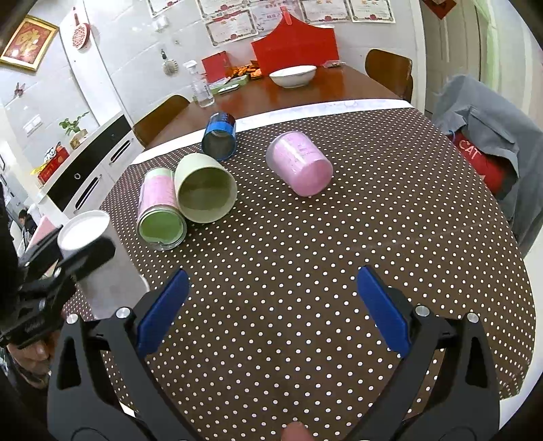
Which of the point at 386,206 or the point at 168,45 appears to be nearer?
the point at 386,206

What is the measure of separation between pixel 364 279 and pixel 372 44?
1378 millimetres

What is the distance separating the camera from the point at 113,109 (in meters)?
1.15

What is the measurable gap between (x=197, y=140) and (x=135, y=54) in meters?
1.21

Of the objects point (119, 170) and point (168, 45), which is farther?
point (119, 170)

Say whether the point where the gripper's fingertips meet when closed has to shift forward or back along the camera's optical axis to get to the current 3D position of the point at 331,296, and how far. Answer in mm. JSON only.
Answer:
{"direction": "forward", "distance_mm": 46}

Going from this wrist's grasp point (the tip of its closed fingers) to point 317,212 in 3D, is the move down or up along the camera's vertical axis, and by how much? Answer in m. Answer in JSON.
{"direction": "up", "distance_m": 0.034}

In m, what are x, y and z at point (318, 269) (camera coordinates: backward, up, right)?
(-0.198, -0.059, 0.046)

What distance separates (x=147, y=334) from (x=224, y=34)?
136.2cm

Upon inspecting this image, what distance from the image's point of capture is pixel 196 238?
268 millimetres

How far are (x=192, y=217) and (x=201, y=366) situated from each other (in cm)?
18.4

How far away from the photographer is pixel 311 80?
634mm

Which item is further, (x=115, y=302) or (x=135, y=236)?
(x=135, y=236)

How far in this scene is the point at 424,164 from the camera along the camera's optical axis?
24.8cm

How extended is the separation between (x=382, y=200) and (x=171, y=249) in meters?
0.29

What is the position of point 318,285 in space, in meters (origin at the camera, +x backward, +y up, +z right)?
(-0.186, -0.072, 0.044)

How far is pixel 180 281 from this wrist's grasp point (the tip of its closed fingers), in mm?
58

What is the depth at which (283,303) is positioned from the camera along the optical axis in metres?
0.18

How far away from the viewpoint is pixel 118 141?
3.819 ft

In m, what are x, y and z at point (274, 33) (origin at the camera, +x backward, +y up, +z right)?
(-0.738, 0.845, 0.010)

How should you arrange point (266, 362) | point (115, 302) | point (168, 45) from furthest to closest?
point (168, 45)
point (266, 362)
point (115, 302)

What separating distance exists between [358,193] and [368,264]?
98 millimetres

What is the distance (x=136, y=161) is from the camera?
1.859 ft

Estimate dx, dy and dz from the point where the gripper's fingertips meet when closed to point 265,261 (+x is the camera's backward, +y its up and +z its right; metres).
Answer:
(-0.090, -0.019, -0.008)

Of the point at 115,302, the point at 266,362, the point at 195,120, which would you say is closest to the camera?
the point at 115,302

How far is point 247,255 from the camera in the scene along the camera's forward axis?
230 mm

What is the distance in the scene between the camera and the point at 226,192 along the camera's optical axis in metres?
0.29
